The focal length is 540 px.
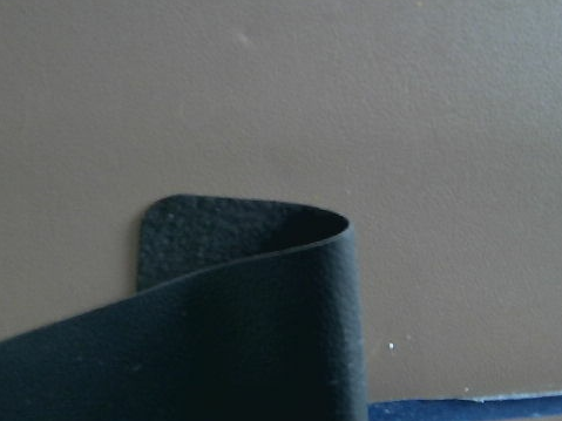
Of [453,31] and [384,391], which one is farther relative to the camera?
[384,391]

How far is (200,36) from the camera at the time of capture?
0.440 ft

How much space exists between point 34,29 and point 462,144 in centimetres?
11.3

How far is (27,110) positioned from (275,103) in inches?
2.42

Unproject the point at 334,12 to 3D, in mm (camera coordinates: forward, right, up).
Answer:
(136, 14, 50)

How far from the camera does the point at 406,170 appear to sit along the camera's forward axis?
147mm

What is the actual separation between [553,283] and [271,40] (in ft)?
0.352

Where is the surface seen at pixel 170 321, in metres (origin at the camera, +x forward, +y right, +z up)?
(0.145, -0.030, -0.030)

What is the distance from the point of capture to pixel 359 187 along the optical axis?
0.147m

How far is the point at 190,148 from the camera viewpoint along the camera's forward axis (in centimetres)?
14.0

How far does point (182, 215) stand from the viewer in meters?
0.142

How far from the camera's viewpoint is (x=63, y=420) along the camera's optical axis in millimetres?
146

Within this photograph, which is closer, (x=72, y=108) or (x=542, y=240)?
(x=72, y=108)

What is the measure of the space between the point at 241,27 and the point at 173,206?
0.160ft

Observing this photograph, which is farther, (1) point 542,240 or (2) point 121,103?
(1) point 542,240

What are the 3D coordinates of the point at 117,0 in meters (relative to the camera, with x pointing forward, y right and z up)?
(0.130, -0.039, 0.051)

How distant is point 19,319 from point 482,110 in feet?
0.446

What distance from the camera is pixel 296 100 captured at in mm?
140

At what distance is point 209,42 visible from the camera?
0.442 ft

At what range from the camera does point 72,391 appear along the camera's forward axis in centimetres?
14.5

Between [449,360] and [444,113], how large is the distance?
0.073 m
